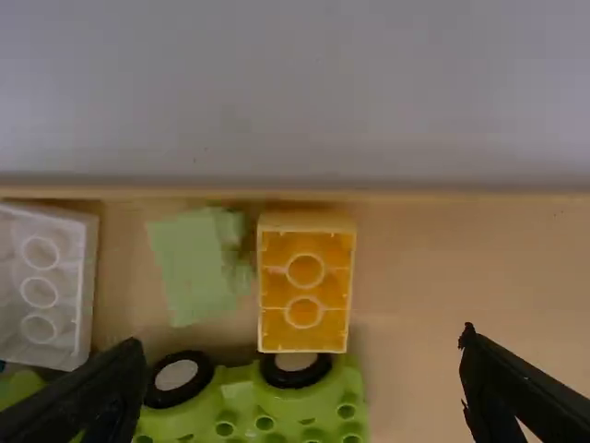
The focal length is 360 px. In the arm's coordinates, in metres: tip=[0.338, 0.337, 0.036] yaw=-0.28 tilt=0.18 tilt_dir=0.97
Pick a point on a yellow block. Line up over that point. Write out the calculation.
Yellow block: pixel (304, 281)
Where the gripper would land: (299, 297)
Gap right in the picture ≈ 0.002 m
Gap up in the picture ≈ 0.005 m
Picture right, in the arm's axes = (cos(yaw), sin(yaw)) = (cos(-0.28), sin(-0.28)) = (0.961, -0.276)
Picture up, in the arm's axes = (-sin(yaw), cos(yaw)) = (0.276, 0.961)
Move = gap right × picture right + gap up × picture up = 0.002 × (0.961, -0.276) + 0.005 × (0.276, 0.961) = (0.003, 0.004) m
Goal = tip + move = (0.338, 0.337) + (0.003, 0.004) = (0.341, 0.341) m
Distance to move = √(0.003² + 0.004²) = 0.005 m
Already lined up (within 0.02 m)? 0.005 < 0.02, so yes
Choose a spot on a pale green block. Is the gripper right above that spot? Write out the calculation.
Pale green block: pixel (194, 263)
Where the gripper would land: (299, 297)
Gap right in the picture ≈ -0.037 m
Gap up in the picture ≈ 0.010 m
Picture right, in the arm's axes = (cos(yaw), sin(yaw)) = (cos(-0.28), sin(-0.28)) = (0.961, -0.276)
Picture up, in the arm's axes = (-sin(yaw), cos(yaw)) = (0.276, 0.961)
Move = gap right × picture right + gap up × picture up = -0.037 × (0.961, -0.276) + 0.010 × (0.276, 0.961) = (-0.033, 0.020) m
Goal = tip + move = (0.338, 0.337) + (-0.033, 0.020) = (0.305, 0.357) m
Distance to move = √((-0.033)² + 0.020²) = 0.039 m
Lined up (within 0.02 m)? 0.039 ≥ 0.02, so no
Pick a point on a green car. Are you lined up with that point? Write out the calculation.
Green car: pixel (268, 410)
Where the gripper would land: (299, 297)
Gap right in the picture ≈ -0.012 m
Gap up in the picture ≈ -0.048 m
Picture right, in the arm's axes = (cos(yaw), sin(yaw)) = (cos(-0.28), sin(-0.28)) = (0.961, -0.276)
Picture up, in the arm's axes = (-sin(yaw), cos(yaw)) = (0.276, 0.961)
Move = gap right × picture right + gap up × picture up = -0.012 × (0.961, -0.276) + (-0.048) × (0.276, 0.961) = (-0.025, -0.043) m
Goal = tip + move = (0.338, 0.337) + (-0.025, -0.043) = (0.313, 0.294) m
Distance to move = √((-0.025)² + (-0.043)²) = 0.050 m
Lined up (within 0.02 m)? 0.050 ≥ 0.02, so no
